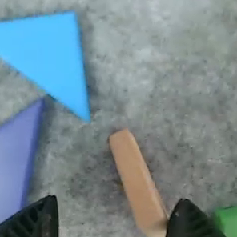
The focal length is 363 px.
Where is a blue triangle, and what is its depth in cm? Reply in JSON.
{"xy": [41, 50], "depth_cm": 11.3}
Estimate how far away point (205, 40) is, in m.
0.12
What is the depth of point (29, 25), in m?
0.11
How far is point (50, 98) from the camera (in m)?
0.12
